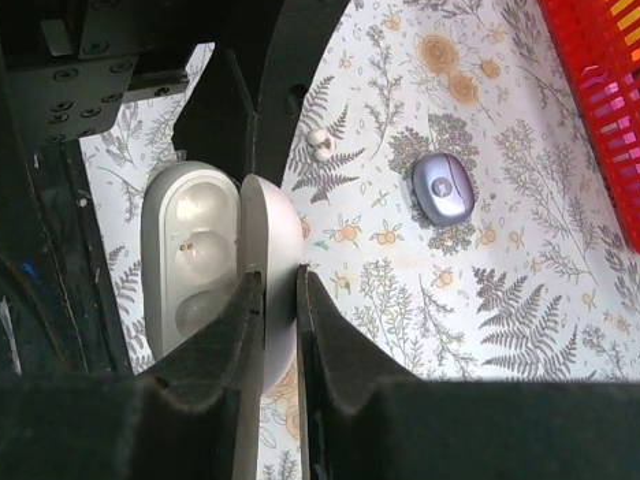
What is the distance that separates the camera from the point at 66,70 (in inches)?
5.20

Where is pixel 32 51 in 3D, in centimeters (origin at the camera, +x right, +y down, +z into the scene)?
(-7.3, -4.8, 12.9)

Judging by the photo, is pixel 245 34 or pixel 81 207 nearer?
pixel 245 34

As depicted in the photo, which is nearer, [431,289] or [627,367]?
[431,289]

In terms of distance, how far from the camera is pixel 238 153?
0.500 ft

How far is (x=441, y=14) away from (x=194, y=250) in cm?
45.9

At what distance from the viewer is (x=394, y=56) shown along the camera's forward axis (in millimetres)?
499

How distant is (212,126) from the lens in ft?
0.53

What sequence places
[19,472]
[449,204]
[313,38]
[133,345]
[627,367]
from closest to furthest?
[19,472] < [313,38] < [133,345] < [449,204] < [627,367]

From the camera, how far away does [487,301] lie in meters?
0.48

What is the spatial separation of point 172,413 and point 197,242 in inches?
4.47

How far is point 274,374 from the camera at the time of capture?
0.15m

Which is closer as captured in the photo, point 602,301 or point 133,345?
point 133,345

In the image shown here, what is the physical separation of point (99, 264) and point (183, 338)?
28.8 cm

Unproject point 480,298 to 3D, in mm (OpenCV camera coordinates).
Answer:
(140, 51, 481)

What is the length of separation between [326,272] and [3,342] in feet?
0.82

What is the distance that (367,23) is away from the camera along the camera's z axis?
49.7cm

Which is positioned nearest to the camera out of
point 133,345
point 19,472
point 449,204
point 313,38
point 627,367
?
point 19,472

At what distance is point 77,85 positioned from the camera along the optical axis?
14.2 centimetres

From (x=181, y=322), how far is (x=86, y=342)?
0.947ft

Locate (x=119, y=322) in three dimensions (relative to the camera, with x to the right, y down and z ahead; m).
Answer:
(-0.153, 0.063, 0.404)

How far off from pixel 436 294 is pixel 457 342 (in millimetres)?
44

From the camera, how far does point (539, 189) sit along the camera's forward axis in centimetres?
51.4
